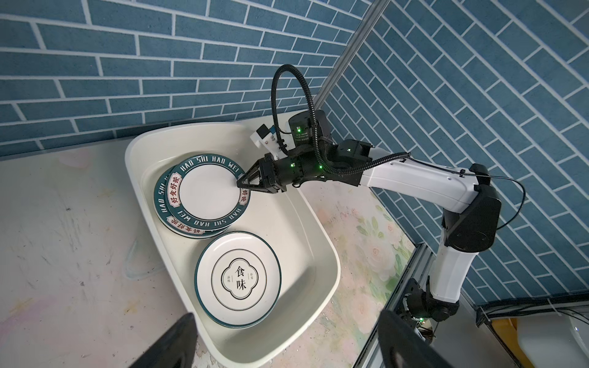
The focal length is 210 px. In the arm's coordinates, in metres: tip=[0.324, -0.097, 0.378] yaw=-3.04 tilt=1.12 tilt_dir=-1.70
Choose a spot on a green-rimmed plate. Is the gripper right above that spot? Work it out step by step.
Green-rimmed plate: pixel (207, 202)
Spot straight below the gripper: (194, 345)
Error right in the image ≈ -0.034 m (measured in the arm's xy plane; from this camera angle, the point appears right of the landing spot)
Error up in the image ≈ 0.260 m
Image right, in the arm's axes = (cos(yaw), sin(yaw)) = (cos(-3.04), sin(-3.04)) = (-0.995, -0.101)
Image up, in the arm's axes = (-sin(yaw), cos(yaw)) = (0.101, -0.995)
Move = error right · image right + error up · image up = -0.034 · (-0.995, -0.101) + 0.260 · (0.101, -0.995) = (0.060, -0.255) m
Goal = tip + move = (0.324, -0.097) + (0.060, -0.255) = (0.384, -0.352) m
Length of the move = √(0.060² + (-0.255)²) = 0.262 m
Lined up (within 0.02 m)? 0.262 ≥ 0.02, so no
